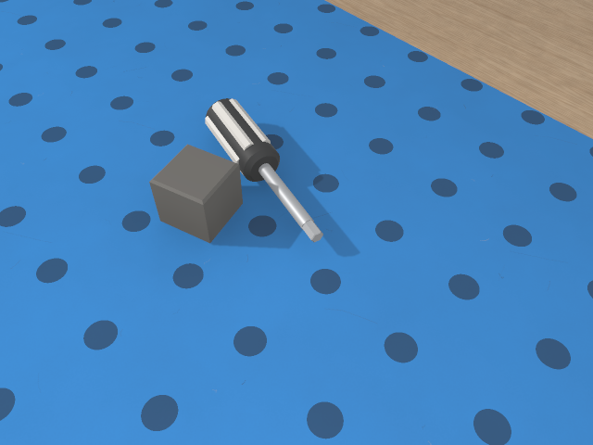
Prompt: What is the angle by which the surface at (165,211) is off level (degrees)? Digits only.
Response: 90

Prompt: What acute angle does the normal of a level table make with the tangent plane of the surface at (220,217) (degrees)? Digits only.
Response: 0

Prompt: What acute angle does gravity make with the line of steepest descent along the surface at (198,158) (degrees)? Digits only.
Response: 90

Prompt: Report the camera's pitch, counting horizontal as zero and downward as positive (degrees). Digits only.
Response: 50

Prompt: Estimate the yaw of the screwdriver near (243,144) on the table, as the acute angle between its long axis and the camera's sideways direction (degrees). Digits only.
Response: 60

